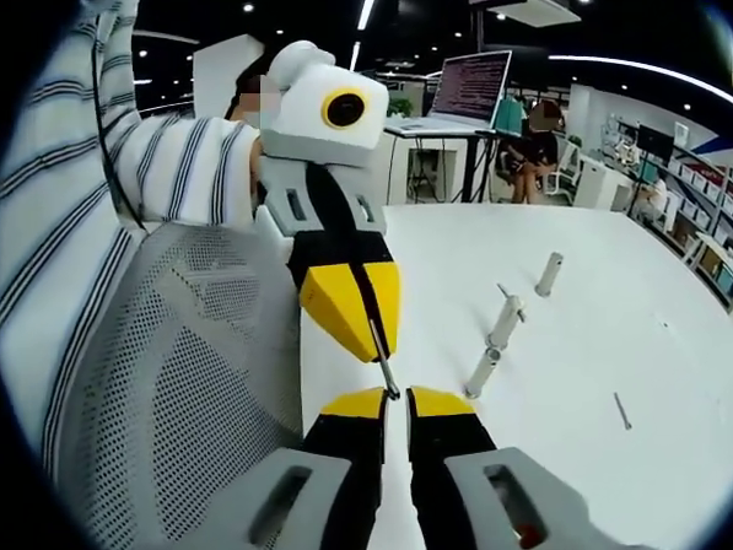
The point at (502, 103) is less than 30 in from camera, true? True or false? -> False.
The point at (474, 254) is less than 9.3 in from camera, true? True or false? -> False.
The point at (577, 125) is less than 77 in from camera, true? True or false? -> False.
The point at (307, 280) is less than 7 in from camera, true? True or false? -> True.
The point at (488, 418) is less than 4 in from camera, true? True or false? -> False.
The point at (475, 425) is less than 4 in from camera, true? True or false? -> True.
